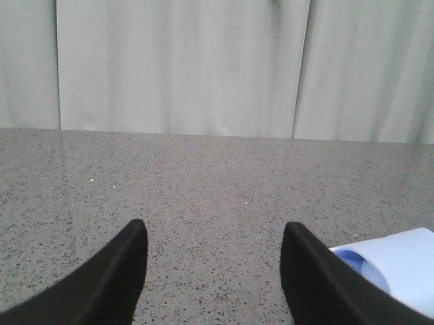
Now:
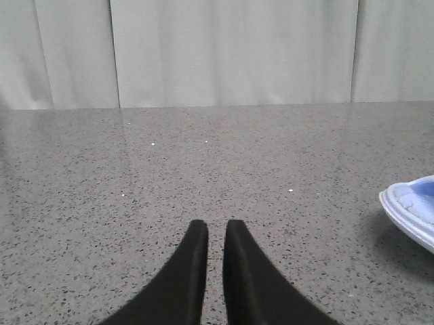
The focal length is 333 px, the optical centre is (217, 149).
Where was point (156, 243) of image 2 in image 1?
hidden
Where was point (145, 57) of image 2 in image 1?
[91, 79]
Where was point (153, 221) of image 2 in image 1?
hidden
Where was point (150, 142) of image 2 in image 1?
[90, 176]
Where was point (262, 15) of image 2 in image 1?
[214, 50]
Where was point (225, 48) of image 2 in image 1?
[176, 77]
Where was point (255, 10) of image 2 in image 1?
[208, 44]
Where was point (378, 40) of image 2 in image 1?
[319, 83]
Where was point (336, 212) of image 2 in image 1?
[266, 271]
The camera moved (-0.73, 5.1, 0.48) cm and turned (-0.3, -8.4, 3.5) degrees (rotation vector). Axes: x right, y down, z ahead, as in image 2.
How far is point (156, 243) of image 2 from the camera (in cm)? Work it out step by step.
In image 1: hidden, so can't triangulate
Estimated depth ≈ 25.8 cm
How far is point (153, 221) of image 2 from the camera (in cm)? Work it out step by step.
In image 1: hidden, so can't triangulate
Estimated depth ≈ 28.5 cm
